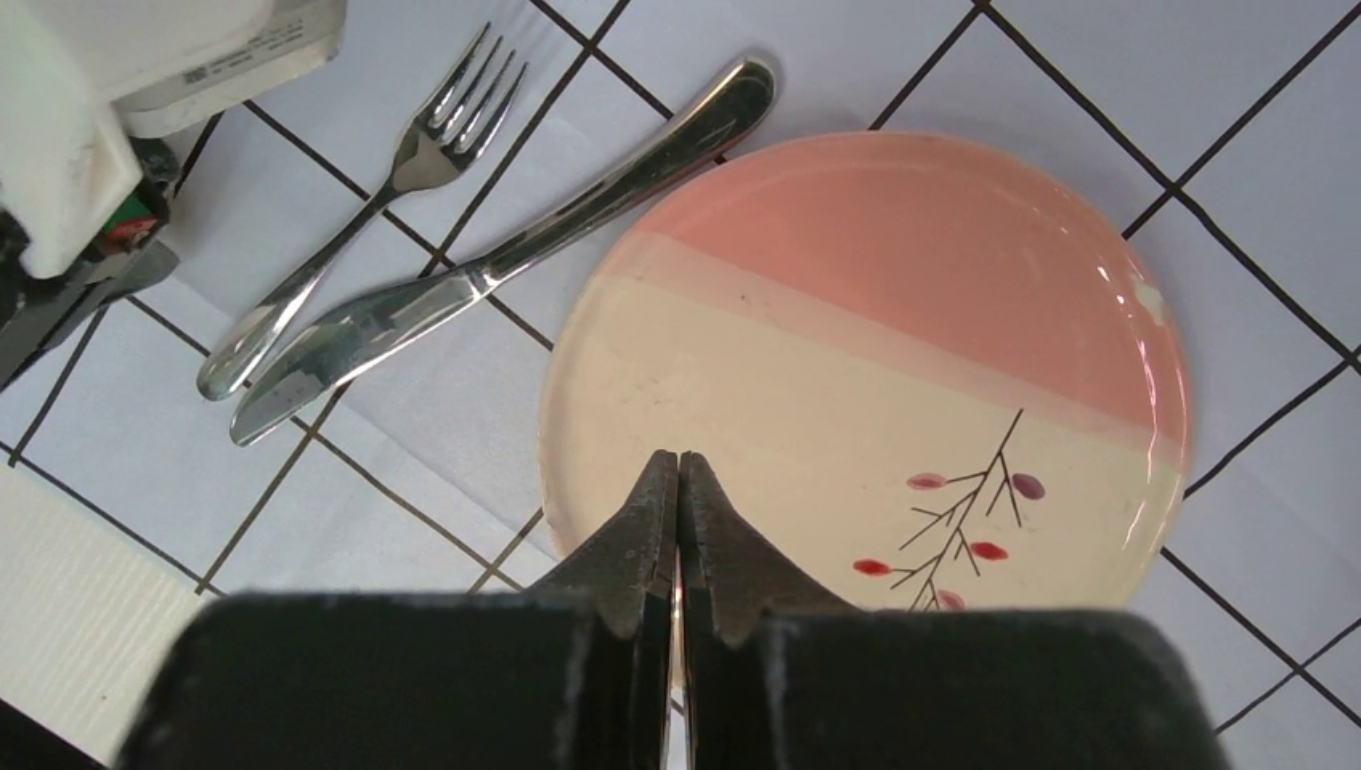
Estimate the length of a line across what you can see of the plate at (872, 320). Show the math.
Physical span ≈ 20.1 cm
Edges: (573, 308), (1190, 427)
Apparent span = √((1190 - 573)² + (427 - 308)²) = 628 px
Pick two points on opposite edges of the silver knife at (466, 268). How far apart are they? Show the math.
Physical span ≈ 21.7 cm
Edges: (236, 411), (774, 79)
Apparent span = √((774 - 236)² + (411 - 79)²) = 632 px
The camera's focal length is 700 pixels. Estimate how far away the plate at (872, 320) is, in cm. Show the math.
Depth = focal length × physical span / apparent span = 700 × 20.1 / 628 = 22.4 cm
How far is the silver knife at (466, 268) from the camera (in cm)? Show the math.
Depth = focal length × physical span / apparent span = 700 × 21.7 / 632 = 24.0 cm
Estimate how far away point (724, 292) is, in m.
0.22
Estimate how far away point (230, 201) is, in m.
0.23
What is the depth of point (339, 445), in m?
0.25
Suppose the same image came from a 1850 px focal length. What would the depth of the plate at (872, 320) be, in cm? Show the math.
Depth = focal length × physical span / apparent span = 1850 × 20.1 / 628 = 59.2 cm
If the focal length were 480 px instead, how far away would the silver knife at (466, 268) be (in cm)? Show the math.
Depth = focal length × physical span / apparent span = 480 × 21.7 / 632 = 16.5 cm
